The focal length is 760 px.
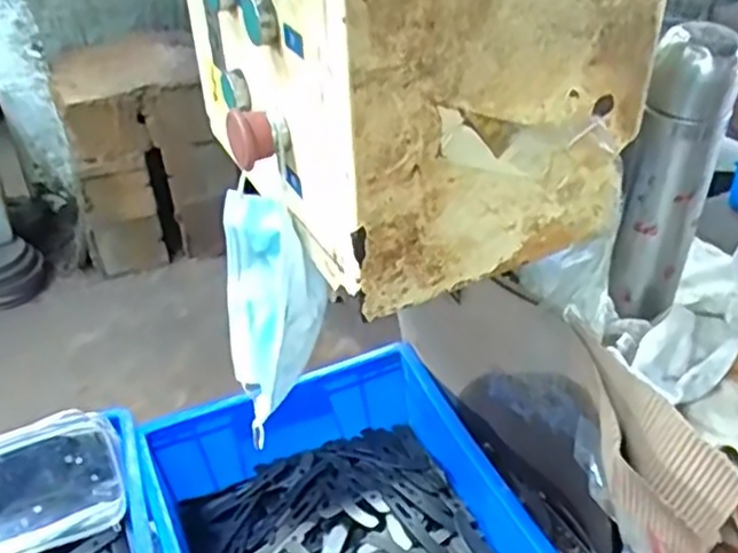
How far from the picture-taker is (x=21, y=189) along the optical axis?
2.24 metres

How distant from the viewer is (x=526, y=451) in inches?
27.31

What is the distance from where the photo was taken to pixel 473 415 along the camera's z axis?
0.79 m

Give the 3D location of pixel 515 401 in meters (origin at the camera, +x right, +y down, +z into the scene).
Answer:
(0.130, 0.111, 0.678)

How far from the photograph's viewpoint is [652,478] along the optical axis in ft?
1.59

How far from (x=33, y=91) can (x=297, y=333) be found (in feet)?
7.13

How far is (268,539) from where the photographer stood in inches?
29.65

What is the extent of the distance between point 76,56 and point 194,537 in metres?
1.88

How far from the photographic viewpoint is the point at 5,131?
234.2 cm

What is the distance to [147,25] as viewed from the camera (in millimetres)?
2335

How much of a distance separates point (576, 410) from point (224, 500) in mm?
400

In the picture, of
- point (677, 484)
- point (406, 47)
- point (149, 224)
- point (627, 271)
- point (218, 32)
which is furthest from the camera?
point (149, 224)

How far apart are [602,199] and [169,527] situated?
45.3 centimetres

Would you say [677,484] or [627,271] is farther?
[627,271]

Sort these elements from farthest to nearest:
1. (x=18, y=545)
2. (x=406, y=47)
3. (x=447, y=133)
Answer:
(x=18, y=545), (x=447, y=133), (x=406, y=47)

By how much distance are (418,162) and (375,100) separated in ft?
0.16

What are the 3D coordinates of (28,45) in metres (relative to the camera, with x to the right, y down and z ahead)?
(-0.965, -0.655, 2.154)

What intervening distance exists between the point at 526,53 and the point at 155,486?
20.41 inches

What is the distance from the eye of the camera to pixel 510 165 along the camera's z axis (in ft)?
1.46

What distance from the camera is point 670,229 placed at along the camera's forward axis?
1.957ft

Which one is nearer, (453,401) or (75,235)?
(453,401)

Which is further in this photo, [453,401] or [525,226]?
[453,401]

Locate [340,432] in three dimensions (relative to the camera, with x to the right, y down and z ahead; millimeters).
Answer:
(-32, 175, 854)
